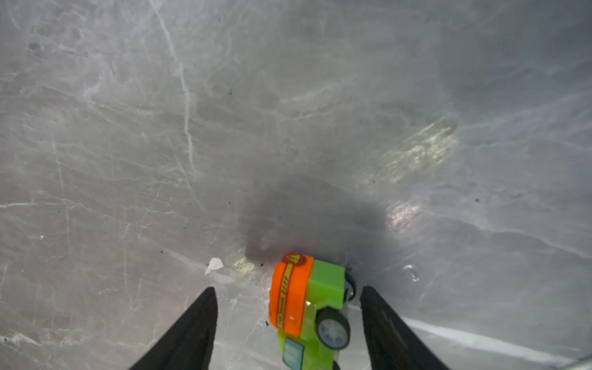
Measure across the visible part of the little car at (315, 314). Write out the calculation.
True size: about 3.2 cm
Edges: (269, 308), (346, 318)
Size in the image = sqrt((346 - 269)^2 + (318 - 308)^2) = 78 px
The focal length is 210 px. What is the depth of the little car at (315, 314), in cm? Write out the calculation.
Distance = focal length * true size / size in the image = 210 * 3.2 / 78 = 8.6 cm
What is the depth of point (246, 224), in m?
0.112
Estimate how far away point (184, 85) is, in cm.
10.6
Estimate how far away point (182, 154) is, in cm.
11.2
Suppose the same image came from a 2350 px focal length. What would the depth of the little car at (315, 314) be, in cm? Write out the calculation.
Distance = focal length * true size / size in the image = 2350 * 3.2 / 78 = 96.4 cm
